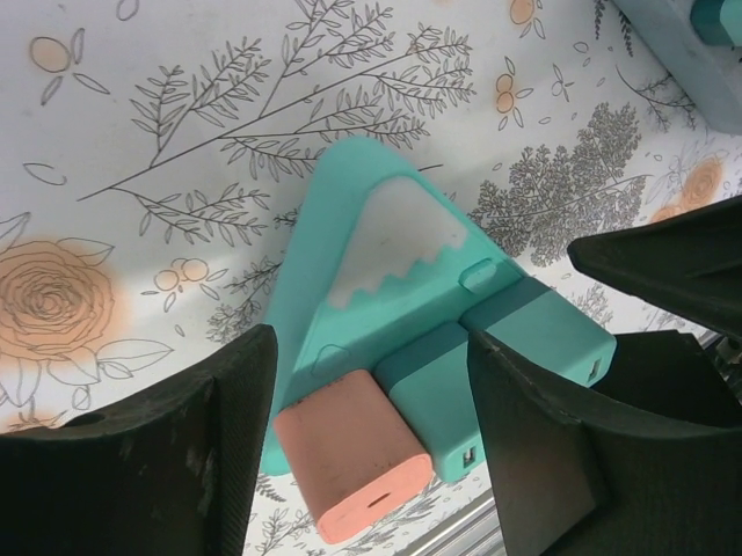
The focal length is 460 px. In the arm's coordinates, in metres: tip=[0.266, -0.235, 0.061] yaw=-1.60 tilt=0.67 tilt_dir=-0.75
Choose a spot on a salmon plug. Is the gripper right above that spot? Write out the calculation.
Salmon plug: at (354, 458)
Going straight down, the gripper lands at: (357, 323)
Offset right in the picture ≈ -0.013 m
Offset up in the picture ≈ -0.035 m
Picture right, in the arm's axes = (cos(yaw), sin(yaw)) = (cos(-1.60), sin(-1.60)) = (-0.029, -1.000)
Picture up, in the arm's axes = (-sin(yaw), cos(yaw)) = (1.000, -0.029)
Move = offset right * picture right + offset up * picture up = -0.013 * (-0.029, -1.000) + (-0.035) * (1.000, -0.029) = (-0.035, 0.014) m
Target = tip + move = (0.266, -0.235) + (-0.035, 0.014) = (0.231, -0.221) m
Length of the move = sqrt((-0.035)^2 + 0.014^2) = 0.038 m
Lined up (within 0.02 m)? 0.038 >= 0.02, so no
